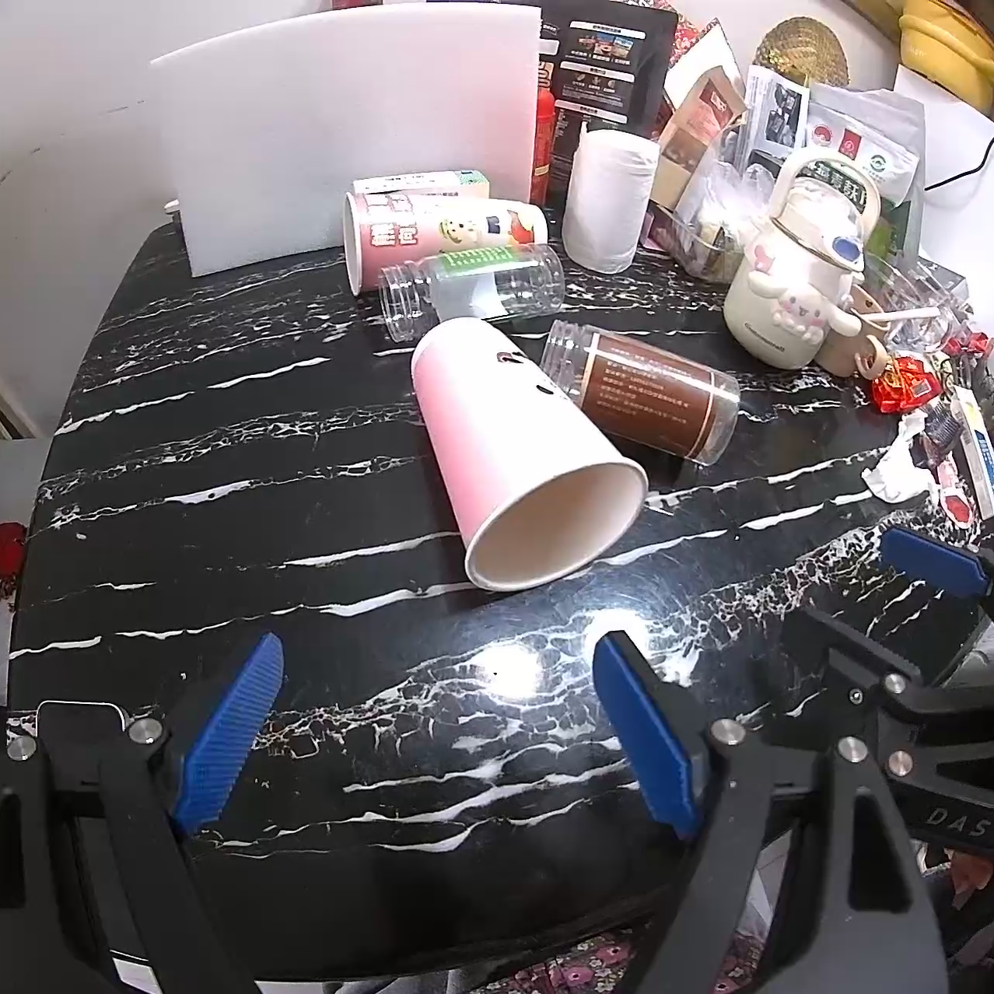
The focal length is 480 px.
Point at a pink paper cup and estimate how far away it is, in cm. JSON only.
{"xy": [518, 449], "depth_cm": 18.5}
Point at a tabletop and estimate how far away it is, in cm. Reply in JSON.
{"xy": [261, 499], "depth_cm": 26.8}
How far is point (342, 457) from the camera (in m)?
0.284
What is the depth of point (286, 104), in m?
0.301
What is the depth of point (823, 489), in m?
0.271
